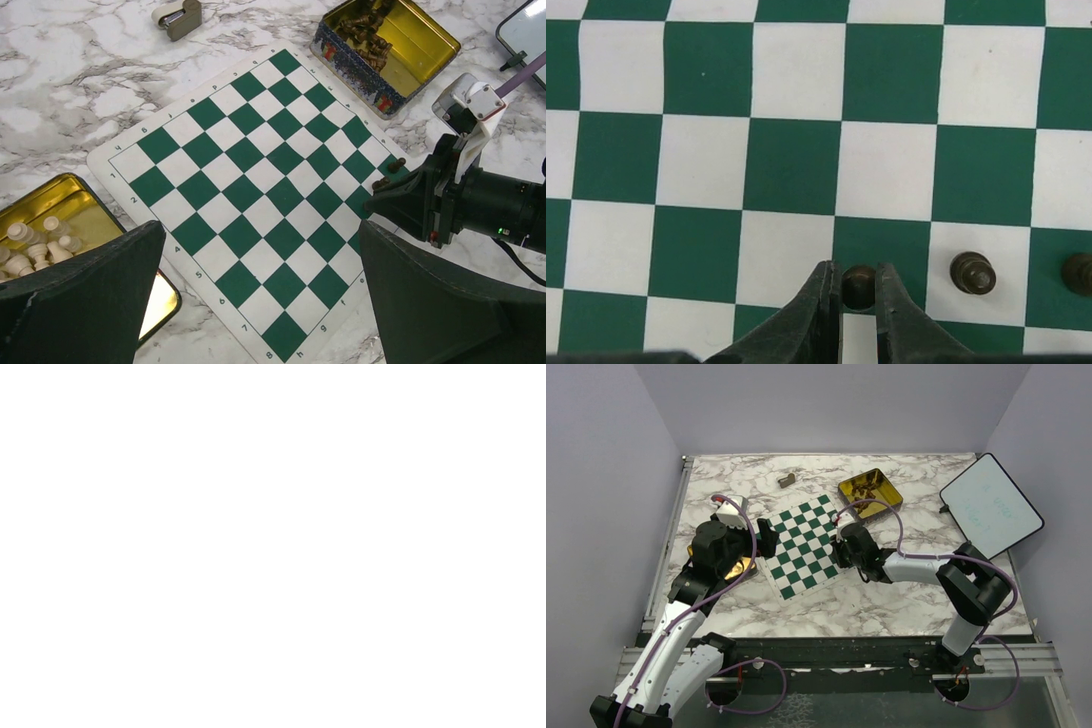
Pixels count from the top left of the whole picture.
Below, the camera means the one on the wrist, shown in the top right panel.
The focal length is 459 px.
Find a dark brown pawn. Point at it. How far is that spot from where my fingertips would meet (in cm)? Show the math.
Where the fingertips would meet: pixel (860, 273), depth ≈ 14.9 cm
Dark brown pawn: pixel (857, 287), depth ≈ 13.9 cm
Forward = object depth - fingertip depth = 13.9 - 14.9 = -1.0 cm
Right of the fingertips ≈ 0.0 cm
Down from the fingertips ≈ 0.3 cm
Straight-line distance = √(forward² + right² + down²) = √((-1.0)² + 0.0² + 0.3²) = 1.0 cm
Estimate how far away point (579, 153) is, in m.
0.19
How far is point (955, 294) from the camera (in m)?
0.17
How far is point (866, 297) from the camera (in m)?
0.14
